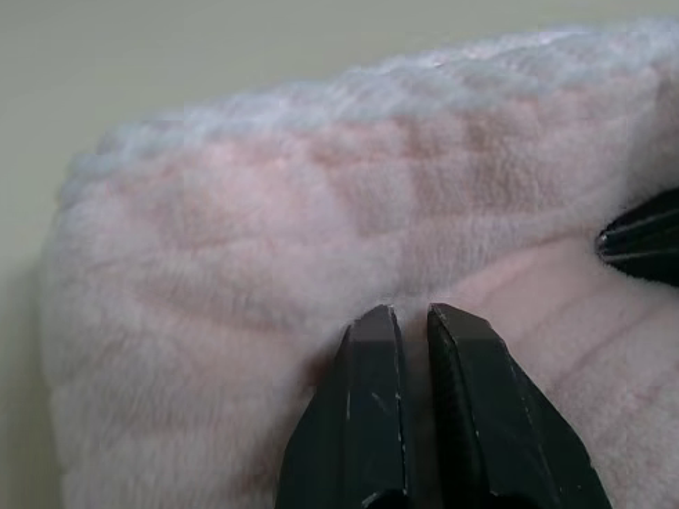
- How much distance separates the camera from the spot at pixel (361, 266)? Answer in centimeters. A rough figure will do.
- 10 cm
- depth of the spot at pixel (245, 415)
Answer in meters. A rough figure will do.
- 0.08 m
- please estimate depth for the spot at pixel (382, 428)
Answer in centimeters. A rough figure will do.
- 6 cm
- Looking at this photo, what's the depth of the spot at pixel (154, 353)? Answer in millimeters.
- 78 mm
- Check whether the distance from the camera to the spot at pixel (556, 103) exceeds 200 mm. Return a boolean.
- false
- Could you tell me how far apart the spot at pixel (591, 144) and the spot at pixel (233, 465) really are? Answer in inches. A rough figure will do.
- 4 in
